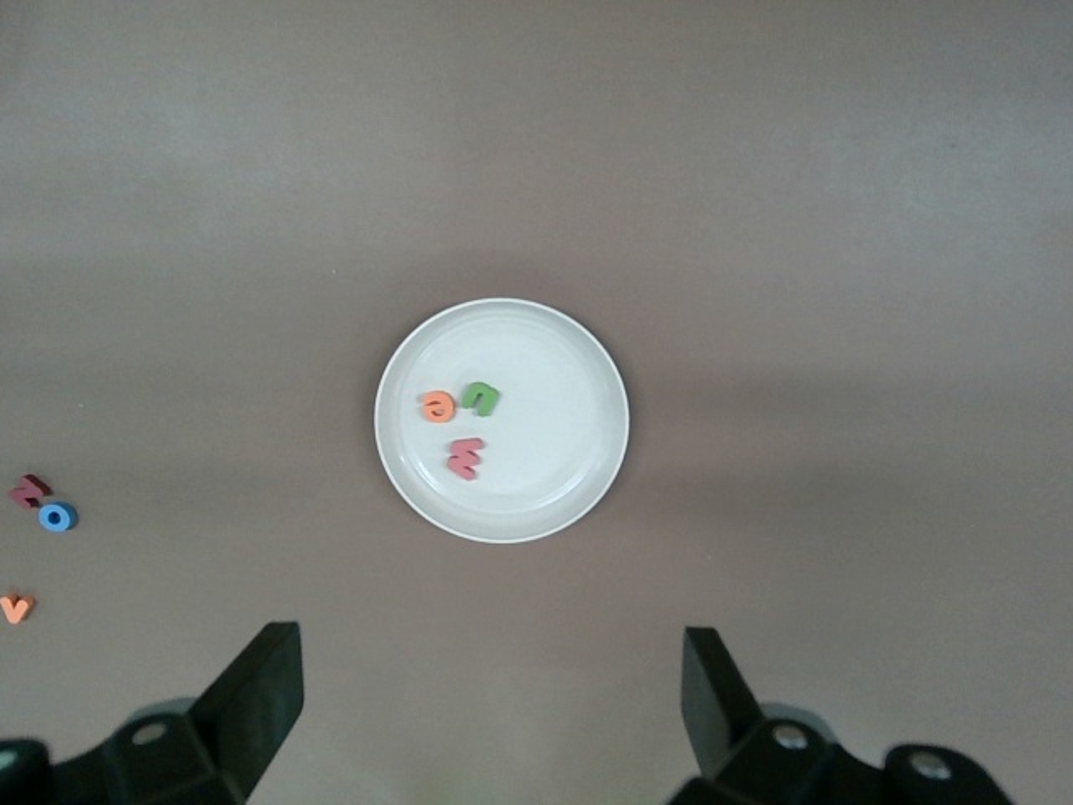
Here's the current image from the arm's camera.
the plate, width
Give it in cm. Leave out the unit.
19.8

